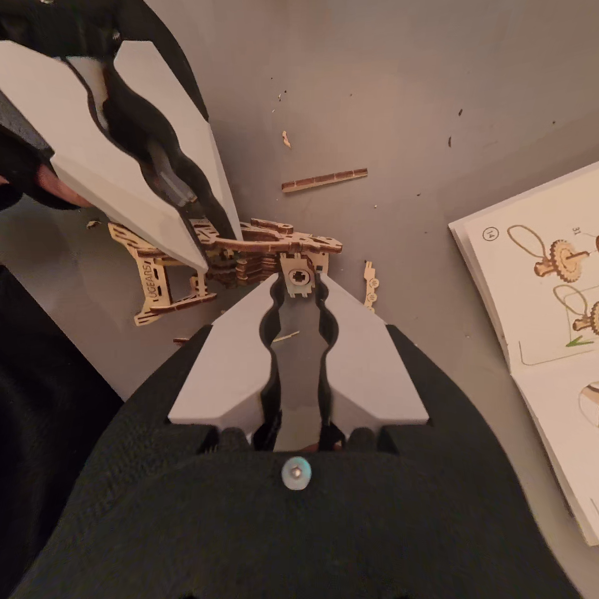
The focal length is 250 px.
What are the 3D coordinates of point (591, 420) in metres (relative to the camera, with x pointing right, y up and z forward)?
(0.138, -0.057, 0.119)

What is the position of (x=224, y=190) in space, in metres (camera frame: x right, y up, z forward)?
(-0.037, 0.054, 0.125)

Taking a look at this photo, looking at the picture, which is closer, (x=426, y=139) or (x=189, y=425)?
(x=189, y=425)

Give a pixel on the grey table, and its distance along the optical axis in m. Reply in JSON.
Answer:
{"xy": [421, 80], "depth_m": 0.139}

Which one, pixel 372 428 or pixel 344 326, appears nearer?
pixel 372 428

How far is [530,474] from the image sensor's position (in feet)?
0.446

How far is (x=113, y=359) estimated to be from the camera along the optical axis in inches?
8.68

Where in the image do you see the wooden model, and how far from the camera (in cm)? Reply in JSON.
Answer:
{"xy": [259, 252], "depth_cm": 14.0}

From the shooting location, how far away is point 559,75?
0.122 m

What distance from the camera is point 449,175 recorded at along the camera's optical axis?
13.8 centimetres

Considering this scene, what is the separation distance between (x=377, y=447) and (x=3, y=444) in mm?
225

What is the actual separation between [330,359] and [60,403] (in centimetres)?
23.5

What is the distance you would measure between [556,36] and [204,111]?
0.174 metres

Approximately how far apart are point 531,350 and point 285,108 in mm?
198

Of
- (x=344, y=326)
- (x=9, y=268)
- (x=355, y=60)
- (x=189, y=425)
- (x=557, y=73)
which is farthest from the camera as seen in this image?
(x=9, y=268)

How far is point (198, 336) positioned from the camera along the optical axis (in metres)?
0.088

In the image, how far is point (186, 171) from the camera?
12.2 centimetres

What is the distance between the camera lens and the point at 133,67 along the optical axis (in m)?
0.111

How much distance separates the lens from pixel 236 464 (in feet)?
0.166
